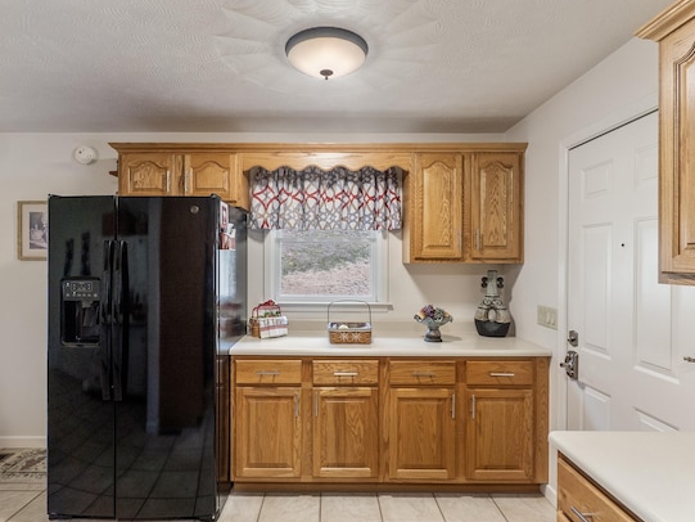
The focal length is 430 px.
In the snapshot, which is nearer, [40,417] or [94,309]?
[94,309]

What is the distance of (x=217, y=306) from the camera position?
232cm

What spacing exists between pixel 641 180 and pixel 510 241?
3.50 ft

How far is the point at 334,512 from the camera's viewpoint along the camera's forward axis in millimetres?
2436

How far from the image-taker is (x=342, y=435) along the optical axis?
2.57 metres

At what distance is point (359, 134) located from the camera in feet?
10.4

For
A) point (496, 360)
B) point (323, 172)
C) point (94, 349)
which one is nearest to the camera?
point (94, 349)

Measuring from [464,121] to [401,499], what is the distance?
8.11 ft

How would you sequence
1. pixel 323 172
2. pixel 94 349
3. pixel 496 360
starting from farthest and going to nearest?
pixel 323 172 → pixel 496 360 → pixel 94 349

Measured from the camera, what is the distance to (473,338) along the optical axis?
299 centimetres

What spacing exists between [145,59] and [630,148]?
228 centimetres

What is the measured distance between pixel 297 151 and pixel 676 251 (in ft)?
7.16

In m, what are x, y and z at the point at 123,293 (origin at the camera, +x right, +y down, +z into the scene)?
(-1.18, 0.17, 2.19)

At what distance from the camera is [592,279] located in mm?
2228

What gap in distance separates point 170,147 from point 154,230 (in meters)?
0.87

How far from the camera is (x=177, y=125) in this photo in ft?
9.78

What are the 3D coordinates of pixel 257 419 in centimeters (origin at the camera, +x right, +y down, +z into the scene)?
(-54, 95, 254)

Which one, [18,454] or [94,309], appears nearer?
[94,309]

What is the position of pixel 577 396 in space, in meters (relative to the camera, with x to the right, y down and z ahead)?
(1.24, 0.73, 2.37)

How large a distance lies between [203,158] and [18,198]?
156 cm

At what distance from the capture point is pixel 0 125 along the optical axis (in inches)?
116

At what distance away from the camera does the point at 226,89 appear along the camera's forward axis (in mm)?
2363
